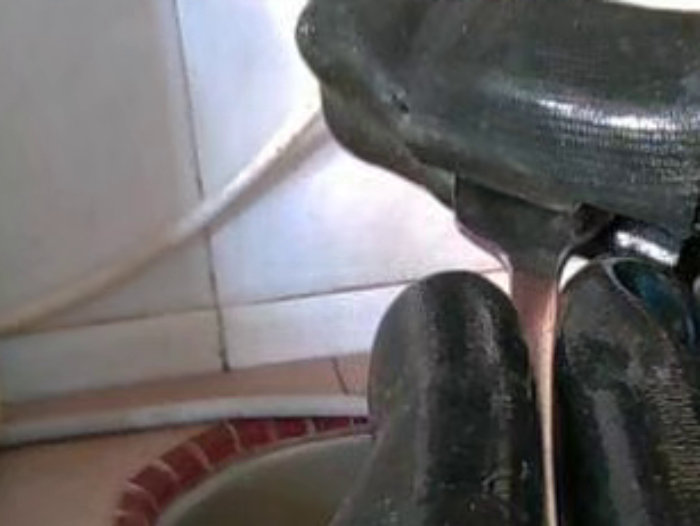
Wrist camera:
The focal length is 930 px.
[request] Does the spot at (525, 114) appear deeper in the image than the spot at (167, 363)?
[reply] No.
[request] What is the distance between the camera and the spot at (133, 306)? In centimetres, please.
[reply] 49.4
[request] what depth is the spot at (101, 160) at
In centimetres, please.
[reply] 47.8
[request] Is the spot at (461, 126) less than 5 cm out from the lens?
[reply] No.
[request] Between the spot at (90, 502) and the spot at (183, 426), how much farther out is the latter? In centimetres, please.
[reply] 6.1
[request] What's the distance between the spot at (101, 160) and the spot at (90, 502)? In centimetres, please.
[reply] 17.7
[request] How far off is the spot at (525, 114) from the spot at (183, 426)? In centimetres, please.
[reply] 36.2
